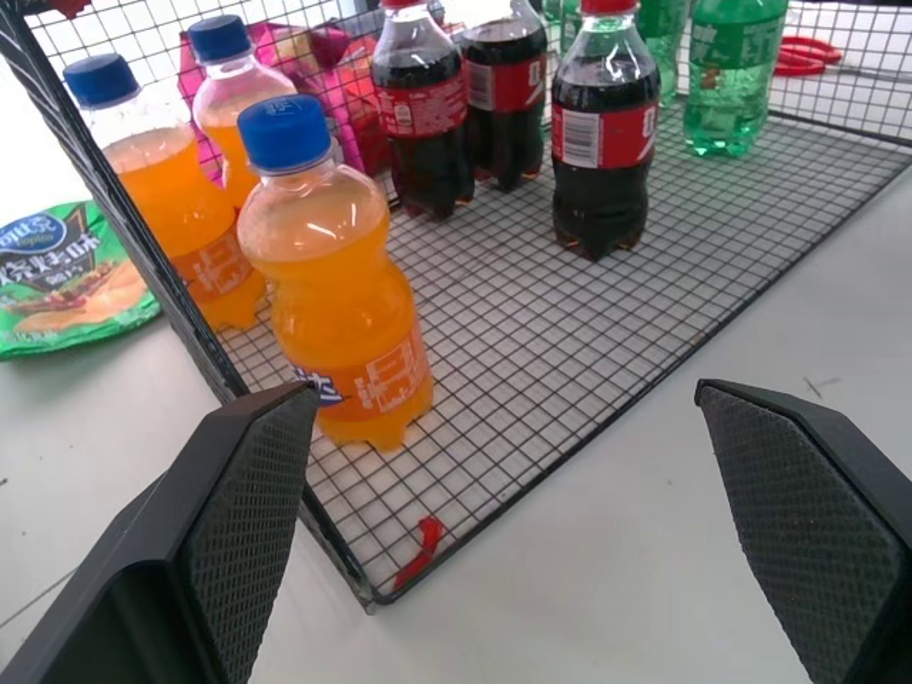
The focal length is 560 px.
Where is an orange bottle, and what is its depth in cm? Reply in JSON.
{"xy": [315, 220], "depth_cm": 20.1}
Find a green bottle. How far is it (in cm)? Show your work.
Location: (736, 39)
Edge pixels: (690, 72), (770, 80)
Size in the image = √((770 − 690)² + (80 − 72)²) = 80 px
Actual size ≈ 5.7 cm
Distance = focal length × actual size / size in the image = 560 × 5.7 / 80 = 39.9 cm
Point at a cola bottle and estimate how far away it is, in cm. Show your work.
Location: (606, 79)
Edge pixels: (552, 130), (654, 130)
Size in the image = 654 − 552 = 102 px
Actual size ≈ 5.7 cm
Distance = focal length × actual size / size in the image = 560 × 5.7 / 102 = 31.3 cm
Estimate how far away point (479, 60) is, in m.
0.376
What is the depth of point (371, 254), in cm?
21.5
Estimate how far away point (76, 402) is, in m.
0.335
